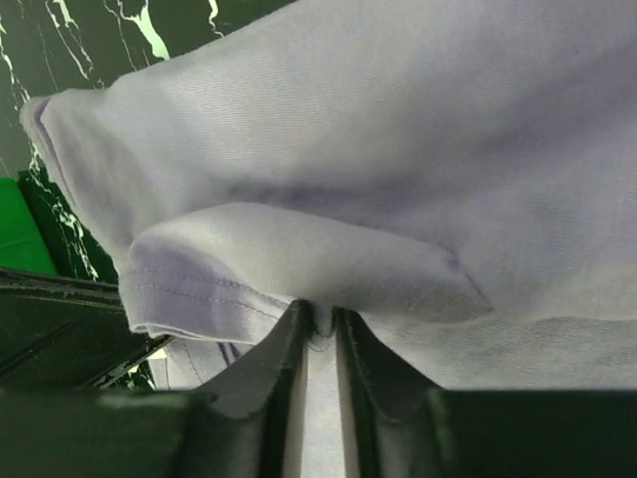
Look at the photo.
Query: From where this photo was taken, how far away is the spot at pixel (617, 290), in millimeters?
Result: 88 millimeters
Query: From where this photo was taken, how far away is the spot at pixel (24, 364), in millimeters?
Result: 147 millimeters
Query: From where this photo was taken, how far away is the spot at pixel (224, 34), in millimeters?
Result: 160 millimeters
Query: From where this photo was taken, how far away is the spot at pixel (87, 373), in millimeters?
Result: 156 millimeters
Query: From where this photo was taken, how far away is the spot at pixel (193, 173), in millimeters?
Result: 171 millimeters
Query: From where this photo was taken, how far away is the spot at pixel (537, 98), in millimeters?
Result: 94 millimeters
